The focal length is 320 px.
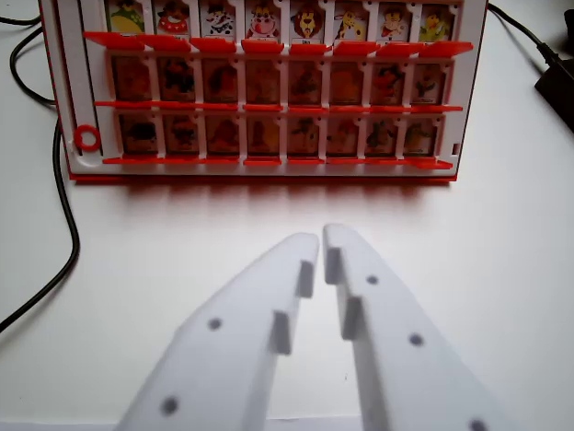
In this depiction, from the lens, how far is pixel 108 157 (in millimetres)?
240

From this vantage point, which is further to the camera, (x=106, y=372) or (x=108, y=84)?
(x=108, y=84)

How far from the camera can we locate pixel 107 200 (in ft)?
0.813

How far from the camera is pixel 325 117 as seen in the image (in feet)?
0.790

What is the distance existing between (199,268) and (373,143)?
0.164 meters

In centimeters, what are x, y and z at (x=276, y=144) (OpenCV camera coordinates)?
(-0.8, -5.7, 25.1)

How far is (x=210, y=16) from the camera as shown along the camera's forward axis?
217 mm

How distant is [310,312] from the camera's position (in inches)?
8.53

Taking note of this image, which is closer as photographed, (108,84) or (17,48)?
(108,84)

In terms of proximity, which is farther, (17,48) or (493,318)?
(17,48)

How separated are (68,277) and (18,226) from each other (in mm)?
60

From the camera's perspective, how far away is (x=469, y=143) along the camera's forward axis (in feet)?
0.948

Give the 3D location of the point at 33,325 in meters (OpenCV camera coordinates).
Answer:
(-0.161, 0.070, 0.204)

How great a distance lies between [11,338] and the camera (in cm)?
20.0

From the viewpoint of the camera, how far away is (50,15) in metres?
0.203

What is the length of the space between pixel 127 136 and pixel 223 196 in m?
0.085

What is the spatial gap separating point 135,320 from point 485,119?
0.343m
